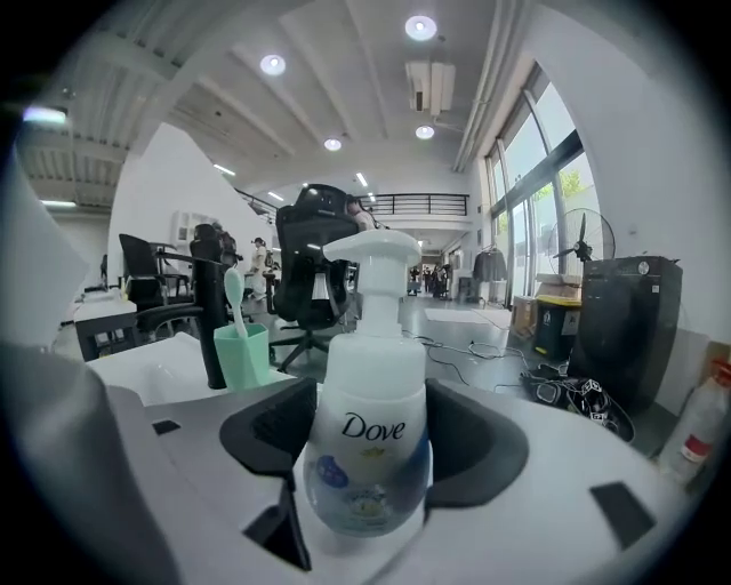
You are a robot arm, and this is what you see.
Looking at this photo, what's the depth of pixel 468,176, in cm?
About 493.1 cm.

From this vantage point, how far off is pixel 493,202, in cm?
408.8 cm.

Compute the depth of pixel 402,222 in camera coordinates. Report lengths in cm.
About 573.3 cm.

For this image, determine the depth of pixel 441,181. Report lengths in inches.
It's 208.9 in away.

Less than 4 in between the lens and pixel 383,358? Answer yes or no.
yes

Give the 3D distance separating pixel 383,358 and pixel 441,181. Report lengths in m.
Around 7.128 m.

